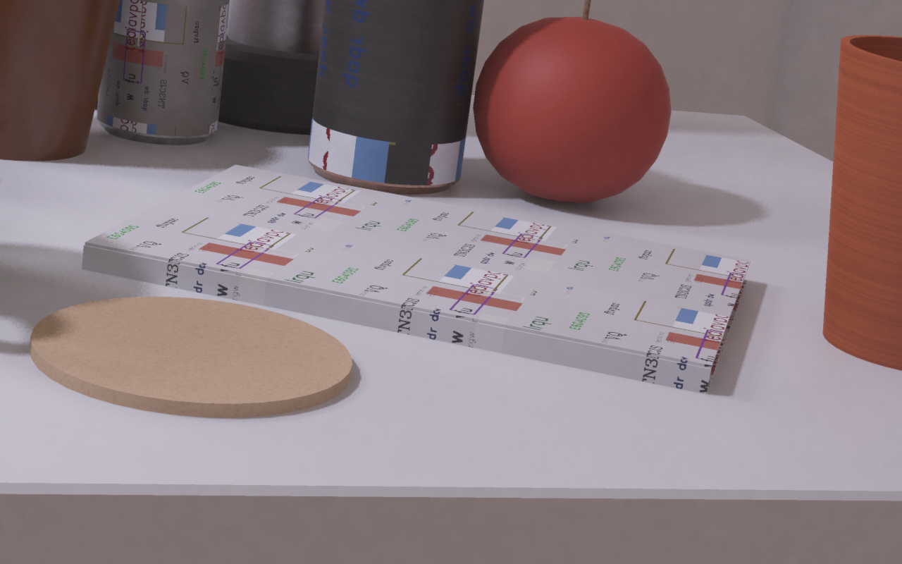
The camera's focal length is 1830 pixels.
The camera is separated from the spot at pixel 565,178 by 0.754 m.
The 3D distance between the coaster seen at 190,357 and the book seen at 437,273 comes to 0.123 m.
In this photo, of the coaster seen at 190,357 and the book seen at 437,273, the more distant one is the book.
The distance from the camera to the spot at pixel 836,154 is 0.619 m.
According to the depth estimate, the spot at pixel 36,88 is 0.720 m from the camera.
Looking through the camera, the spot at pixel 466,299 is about 0.593 m away.
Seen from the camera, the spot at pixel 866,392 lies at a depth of 0.583 m.
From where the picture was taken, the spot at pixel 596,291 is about 0.622 m away.
